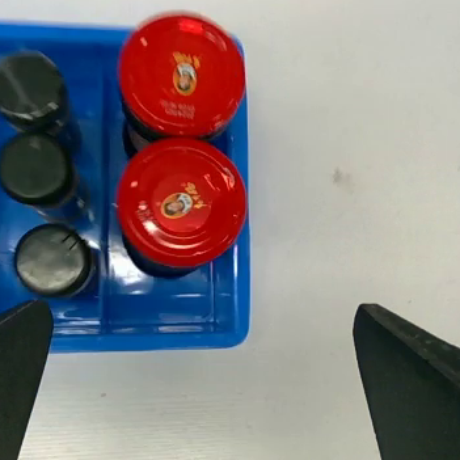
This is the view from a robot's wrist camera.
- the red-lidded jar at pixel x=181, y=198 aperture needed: 66 mm
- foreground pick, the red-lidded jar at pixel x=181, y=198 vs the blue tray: the red-lidded jar
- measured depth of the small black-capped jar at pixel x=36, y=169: 277 mm
